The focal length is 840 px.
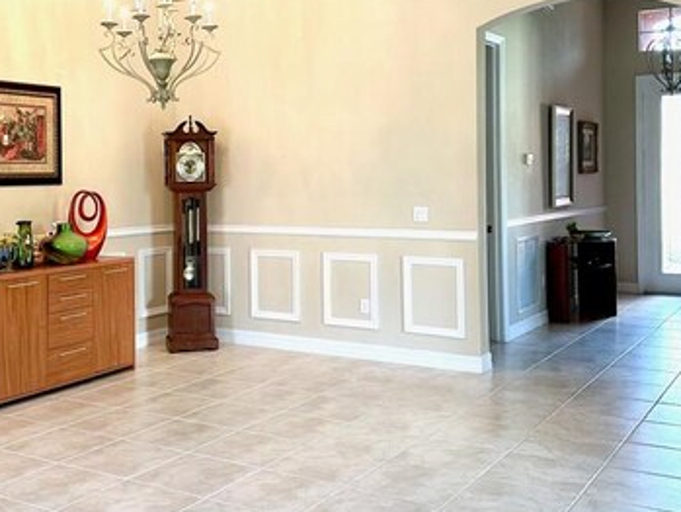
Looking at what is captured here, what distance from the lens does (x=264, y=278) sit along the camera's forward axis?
687cm

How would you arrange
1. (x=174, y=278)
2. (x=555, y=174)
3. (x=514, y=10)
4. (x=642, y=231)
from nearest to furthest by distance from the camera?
(x=514, y=10) < (x=174, y=278) < (x=555, y=174) < (x=642, y=231)

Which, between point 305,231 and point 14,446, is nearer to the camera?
point 14,446

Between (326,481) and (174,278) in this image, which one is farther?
(174,278)

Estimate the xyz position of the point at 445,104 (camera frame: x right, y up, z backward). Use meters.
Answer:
(0.75, 1.09, -6.00)

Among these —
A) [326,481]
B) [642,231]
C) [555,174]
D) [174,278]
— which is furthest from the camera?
[642,231]

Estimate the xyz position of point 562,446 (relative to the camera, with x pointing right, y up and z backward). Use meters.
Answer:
(1.12, -0.95, -4.51)

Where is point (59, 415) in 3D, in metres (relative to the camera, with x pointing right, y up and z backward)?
(-1.68, -0.95, -4.95)

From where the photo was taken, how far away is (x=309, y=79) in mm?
6496

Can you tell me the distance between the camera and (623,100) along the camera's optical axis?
32.3ft

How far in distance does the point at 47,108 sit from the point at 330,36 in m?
2.21

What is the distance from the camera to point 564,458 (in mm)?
4332

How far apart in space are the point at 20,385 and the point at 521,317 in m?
4.28

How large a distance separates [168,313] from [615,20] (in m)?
6.25

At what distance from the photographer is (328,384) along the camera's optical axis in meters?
5.74

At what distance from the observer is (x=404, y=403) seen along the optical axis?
17.3ft

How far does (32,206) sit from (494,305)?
3.78 metres

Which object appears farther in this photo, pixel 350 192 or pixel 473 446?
pixel 350 192

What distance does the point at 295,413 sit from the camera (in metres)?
5.04

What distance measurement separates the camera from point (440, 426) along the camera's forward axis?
4.82 m

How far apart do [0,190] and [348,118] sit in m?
2.61

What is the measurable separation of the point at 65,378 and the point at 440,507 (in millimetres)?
2856

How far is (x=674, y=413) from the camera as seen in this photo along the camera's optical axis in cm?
512
